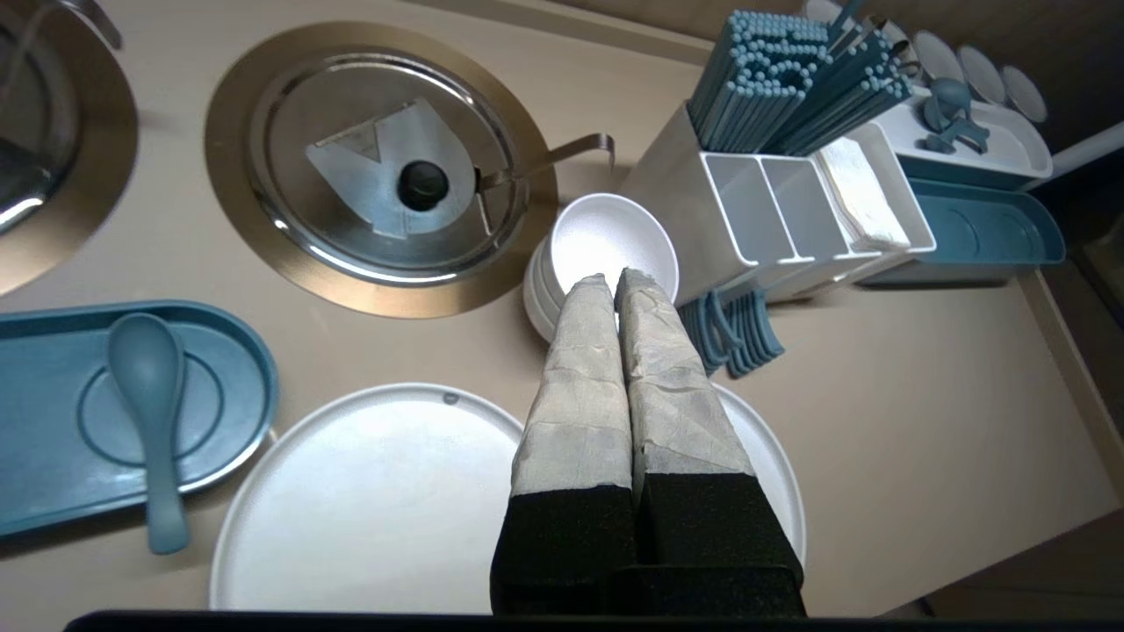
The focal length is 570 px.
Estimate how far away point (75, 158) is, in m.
0.393
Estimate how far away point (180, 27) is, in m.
0.467
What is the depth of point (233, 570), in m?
0.344
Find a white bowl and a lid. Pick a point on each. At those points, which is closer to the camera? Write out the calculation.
White bowl: pixel (985, 82), depth ≈ 81.2 cm
Lid: pixel (369, 507), depth ≈ 39.2 cm
Comparison: 39.2 < 81.2
Answer: lid
